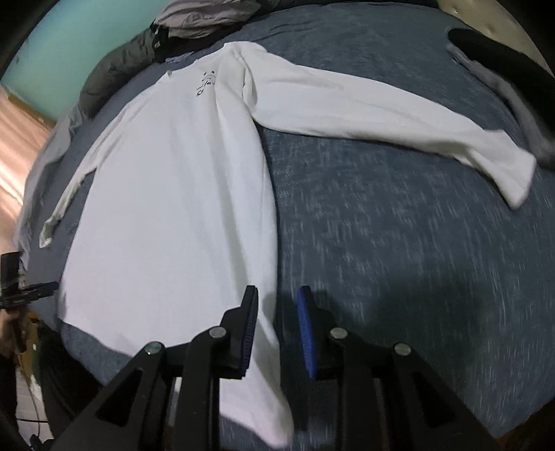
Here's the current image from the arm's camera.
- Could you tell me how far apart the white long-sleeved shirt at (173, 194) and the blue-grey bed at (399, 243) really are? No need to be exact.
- ~23 centimeters
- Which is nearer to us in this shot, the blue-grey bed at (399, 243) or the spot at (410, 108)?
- the blue-grey bed at (399, 243)
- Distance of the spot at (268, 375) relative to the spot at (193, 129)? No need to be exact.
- ~30 centimeters
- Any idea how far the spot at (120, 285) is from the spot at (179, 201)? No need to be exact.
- ~13 centimeters
